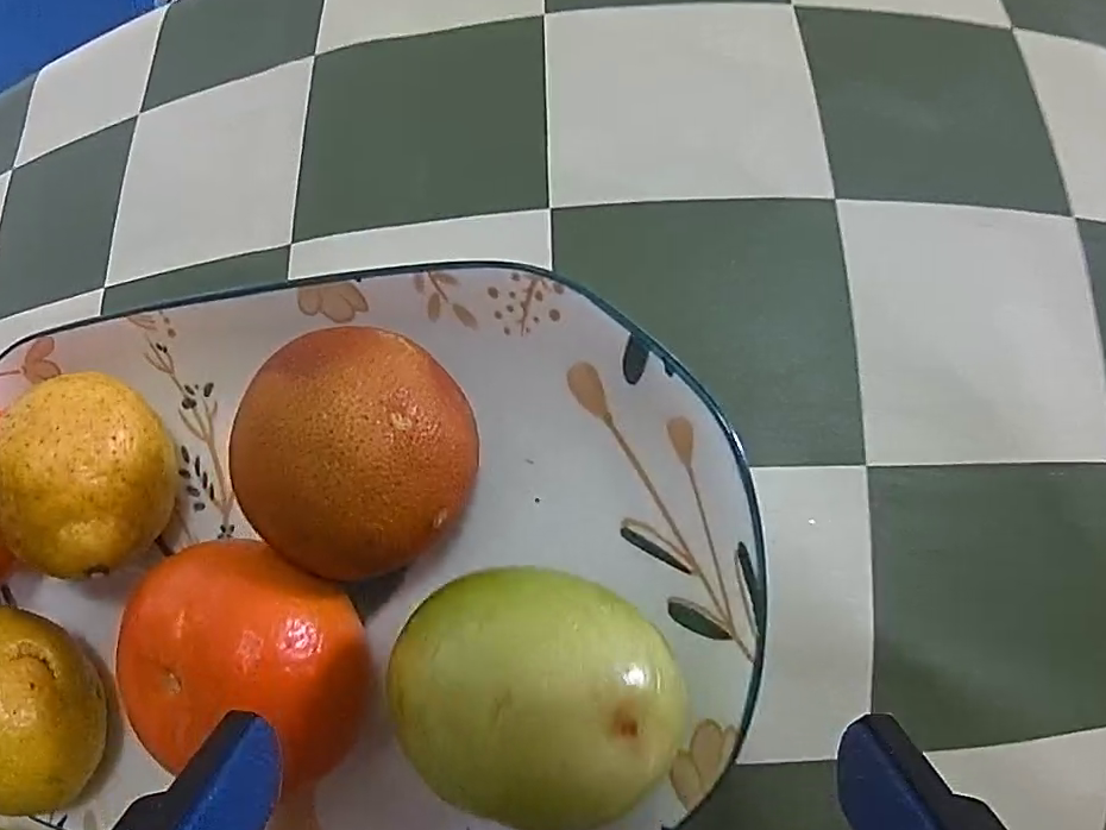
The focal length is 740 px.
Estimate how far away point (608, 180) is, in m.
0.187
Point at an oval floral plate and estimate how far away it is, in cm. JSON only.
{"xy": [617, 478], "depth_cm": 17.0}
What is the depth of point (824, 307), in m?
0.176
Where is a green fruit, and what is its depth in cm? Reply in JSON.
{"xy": [538, 704], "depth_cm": 12.2}
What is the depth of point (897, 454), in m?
0.172
